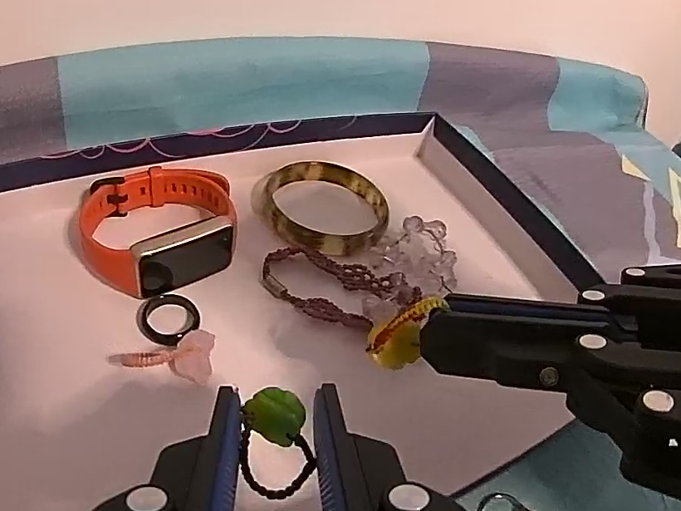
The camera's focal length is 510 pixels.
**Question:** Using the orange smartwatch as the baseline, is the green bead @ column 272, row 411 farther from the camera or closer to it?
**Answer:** closer

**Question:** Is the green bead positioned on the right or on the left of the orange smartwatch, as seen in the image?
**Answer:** right

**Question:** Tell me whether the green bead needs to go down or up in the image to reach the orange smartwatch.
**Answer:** up

